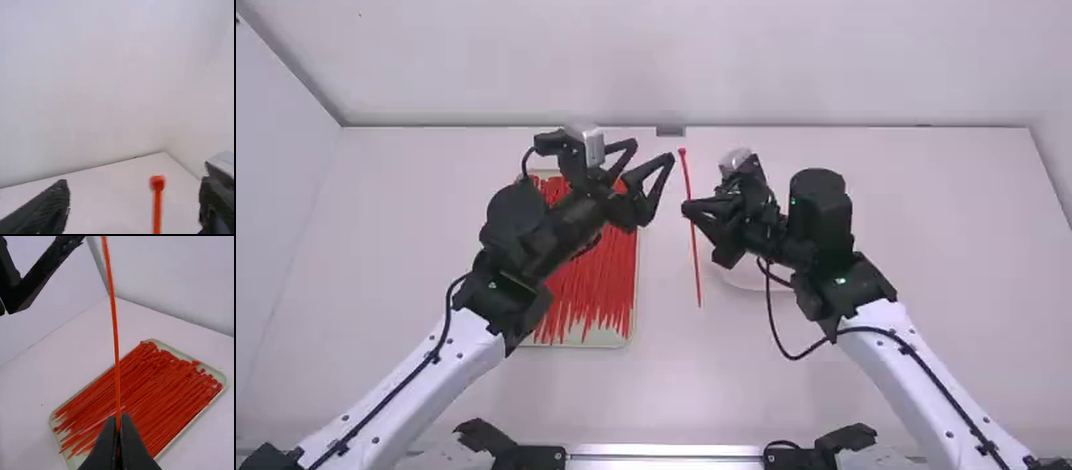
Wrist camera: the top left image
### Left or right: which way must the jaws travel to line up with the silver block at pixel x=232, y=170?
The answer is right.

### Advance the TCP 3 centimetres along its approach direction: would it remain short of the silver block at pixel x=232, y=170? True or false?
True

